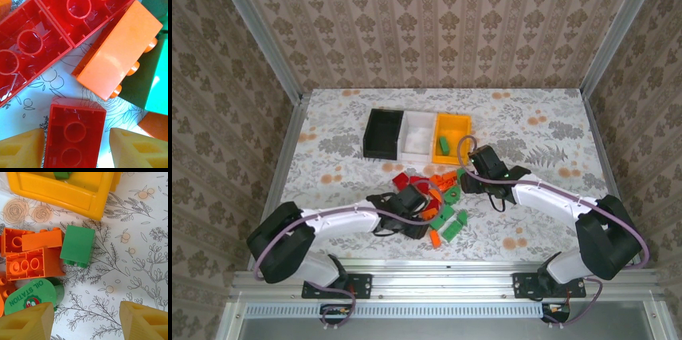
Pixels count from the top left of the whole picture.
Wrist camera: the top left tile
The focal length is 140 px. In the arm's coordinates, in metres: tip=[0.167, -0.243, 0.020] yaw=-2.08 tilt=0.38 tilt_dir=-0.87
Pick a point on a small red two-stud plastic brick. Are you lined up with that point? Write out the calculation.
Small red two-stud plastic brick: pixel (74, 134)
Where the gripper would land: (77, 133)
Offset right in the image: about -0.003 m
Offset up in the image: about 0.006 m
Image right, in the arm's axes = (cos(yaw), sin(yaw)) = (cos(-2.08), sin(-2.08)) = (-0.487, -0.873)
Image up, in the arm's axes = (-sin(yaw), cos(yaw)) = (0.873, -0.487)
Move = offset right * image right + offset up * image up = -0.003 * (-0.487, -0.873) + 0.006 * (0.873, -0.487) = (0.007, 0.000) m
New position = tip + move = (0.167, -0.243) + (0.007, 0.000) = (0.174, -0.243) m
Length of the move = sqrt(0.007^2 + 0.000^2) = 0.007 m
Lined up (within 0.02 m)? 0.007 < 0.02, so yes
